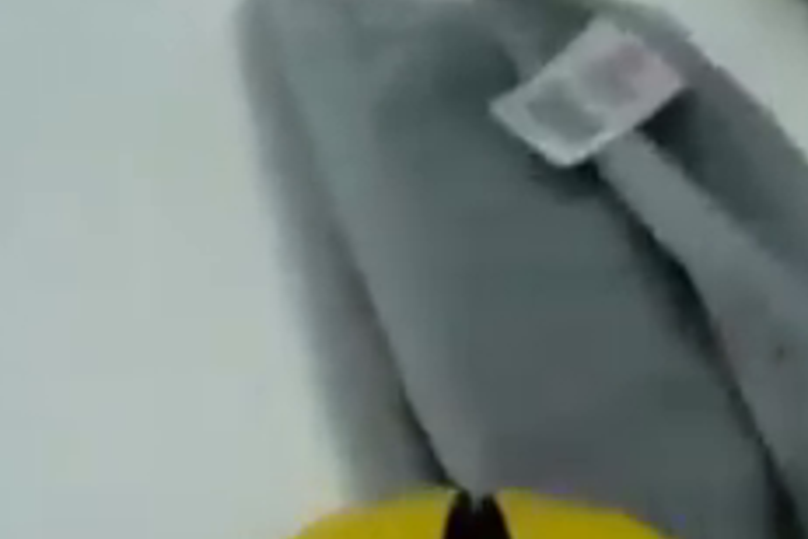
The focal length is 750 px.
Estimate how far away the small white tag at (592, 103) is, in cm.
21.4
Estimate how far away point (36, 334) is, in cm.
12.8
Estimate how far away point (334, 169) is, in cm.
18.2
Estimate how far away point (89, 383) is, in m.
0.125
